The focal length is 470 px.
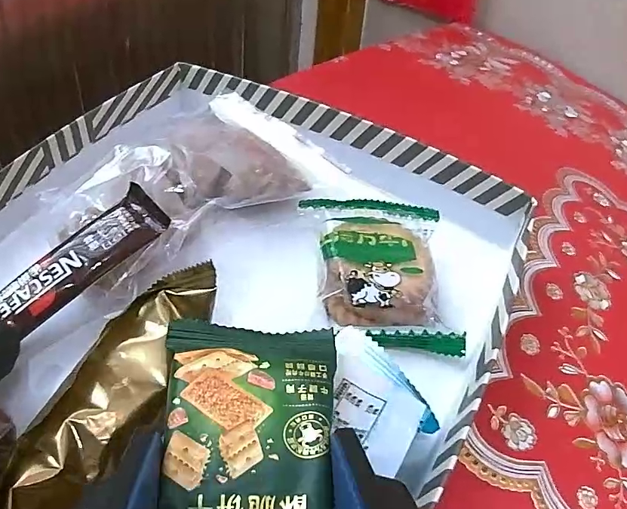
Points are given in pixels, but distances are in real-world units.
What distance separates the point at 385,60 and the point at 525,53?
0.838 ft

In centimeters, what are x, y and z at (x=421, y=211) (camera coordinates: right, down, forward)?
(4.9, -2.0, 20.6)

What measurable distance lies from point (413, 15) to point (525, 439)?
63.3cm

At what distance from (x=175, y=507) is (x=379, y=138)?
19.2 cm

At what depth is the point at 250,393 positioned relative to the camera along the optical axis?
118 millimetres

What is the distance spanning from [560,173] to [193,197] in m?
0.270

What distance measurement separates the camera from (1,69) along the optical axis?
323mm

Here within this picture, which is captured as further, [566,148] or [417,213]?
[566,148]

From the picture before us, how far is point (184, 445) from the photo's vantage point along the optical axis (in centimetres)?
10.6

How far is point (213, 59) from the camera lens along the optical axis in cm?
54.2

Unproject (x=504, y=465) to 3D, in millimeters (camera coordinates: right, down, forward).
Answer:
(75, 76, 152)

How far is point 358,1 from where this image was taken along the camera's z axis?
640 millimetres

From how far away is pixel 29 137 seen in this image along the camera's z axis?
0.384 metres

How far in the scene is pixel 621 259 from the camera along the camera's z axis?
25.2cm

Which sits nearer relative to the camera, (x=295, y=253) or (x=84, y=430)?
(x=84, y=430)

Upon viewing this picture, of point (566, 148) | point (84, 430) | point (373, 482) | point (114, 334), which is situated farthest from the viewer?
point (566, 148)

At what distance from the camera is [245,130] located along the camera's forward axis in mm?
222

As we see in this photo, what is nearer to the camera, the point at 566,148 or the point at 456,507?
the point at 456,507

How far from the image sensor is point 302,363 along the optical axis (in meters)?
0.127

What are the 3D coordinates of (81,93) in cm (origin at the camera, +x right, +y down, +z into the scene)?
(-22.7, -17.2, 41.3)

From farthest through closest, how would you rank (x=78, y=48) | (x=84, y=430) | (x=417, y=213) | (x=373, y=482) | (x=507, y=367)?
(x=78, y=48)
(x=417, y=213)
(x=507, y=367)
(x=84, y=430)
(x=373, y=482)

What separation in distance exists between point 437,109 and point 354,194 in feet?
0.541

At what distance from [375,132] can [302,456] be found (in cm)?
16.9
